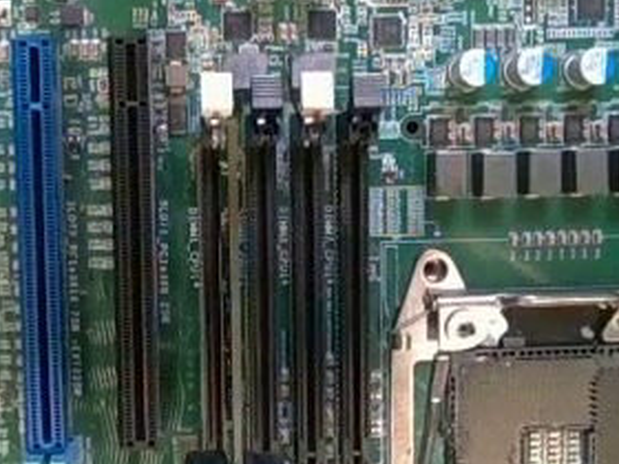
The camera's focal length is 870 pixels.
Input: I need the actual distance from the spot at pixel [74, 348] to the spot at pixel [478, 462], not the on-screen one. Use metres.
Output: 0.097 m
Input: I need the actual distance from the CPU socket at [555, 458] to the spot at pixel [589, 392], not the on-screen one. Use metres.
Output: 0.017 m
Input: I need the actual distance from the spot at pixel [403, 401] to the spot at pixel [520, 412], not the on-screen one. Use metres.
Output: 0.027 m
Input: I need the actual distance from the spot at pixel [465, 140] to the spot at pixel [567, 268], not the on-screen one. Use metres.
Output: 0.038 m
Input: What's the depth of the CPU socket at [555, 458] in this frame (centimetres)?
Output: 21.3 cm
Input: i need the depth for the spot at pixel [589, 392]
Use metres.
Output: 0.213 m
